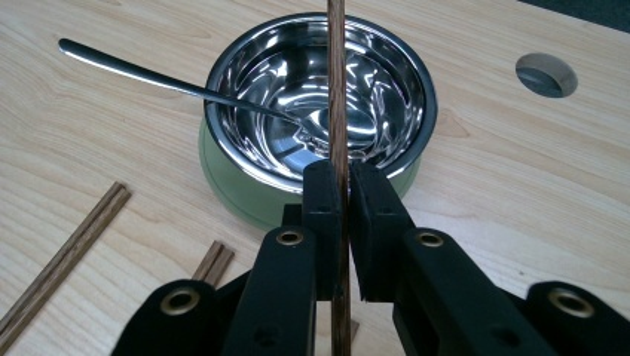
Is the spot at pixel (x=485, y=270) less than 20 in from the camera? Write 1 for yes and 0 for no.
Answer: 1
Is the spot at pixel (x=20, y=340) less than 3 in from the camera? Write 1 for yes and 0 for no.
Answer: 0
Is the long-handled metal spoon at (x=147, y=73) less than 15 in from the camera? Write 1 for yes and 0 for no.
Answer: 1
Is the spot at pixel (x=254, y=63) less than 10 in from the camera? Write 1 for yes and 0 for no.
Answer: 1
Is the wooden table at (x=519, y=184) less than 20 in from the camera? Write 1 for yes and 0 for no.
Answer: 1
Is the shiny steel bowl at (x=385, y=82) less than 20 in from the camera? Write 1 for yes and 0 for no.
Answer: 1
